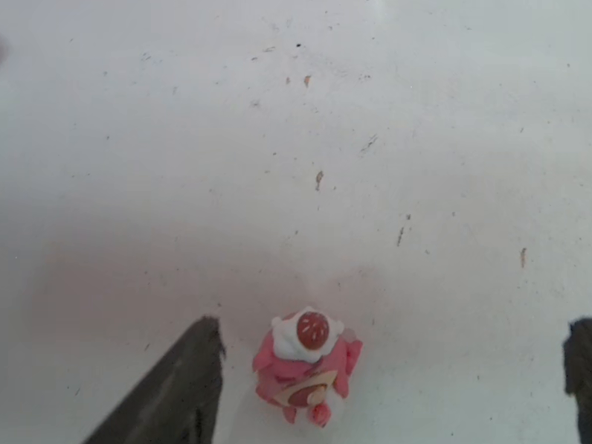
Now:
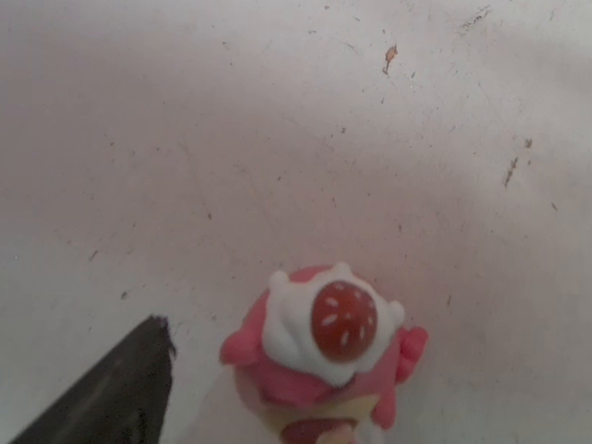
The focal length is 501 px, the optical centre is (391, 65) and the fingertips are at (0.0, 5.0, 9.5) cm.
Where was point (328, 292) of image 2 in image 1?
[303, 317]
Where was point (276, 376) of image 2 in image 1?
[282, 366]
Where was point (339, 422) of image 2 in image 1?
[317, 386]
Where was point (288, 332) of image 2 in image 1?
[286, 341]
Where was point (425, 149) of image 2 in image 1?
[348, 233]
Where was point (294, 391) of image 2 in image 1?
[293, 371]
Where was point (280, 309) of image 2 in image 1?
[280, 333]
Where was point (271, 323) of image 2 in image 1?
[277, 340]
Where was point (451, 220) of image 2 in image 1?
[368, 274]
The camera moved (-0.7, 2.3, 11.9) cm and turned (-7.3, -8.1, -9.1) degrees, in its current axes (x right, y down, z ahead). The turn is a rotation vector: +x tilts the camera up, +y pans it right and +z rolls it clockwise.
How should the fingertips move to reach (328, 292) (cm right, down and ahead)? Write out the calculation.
In image 1: (303, 317)
Lens distortion: small, but non-square pixels can throw off triangulation
Depth ~ 9.8 cm
Right of the camera ~ -1.2 cm
Down from the camera ~ 4.2 cm
From the fingertips = (right, down, depth) - fingertips = (-1.2, 4.2, 9.8) - (0.0, 5.0, 9.5) = (-1.2, -0.8, 0.3) cm
Between the fingers? maybe
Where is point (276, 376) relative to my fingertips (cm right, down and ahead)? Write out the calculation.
In image 1: (282, 366)
Lens distortion: small, but non-square pixels can throw off triangulation
Depth ~ 9.9 cm
Right of the camera ~ -2.3 cm
Down from the camera ~ 5.8 cm
From the fingertips = (right, down, depth) - fingertips = (-2.3, 5.8, 9.9) - (0.0, 5.0, 9.5) = (-2.3, 0.8, 0.4) cm
Between the fingers? maybe
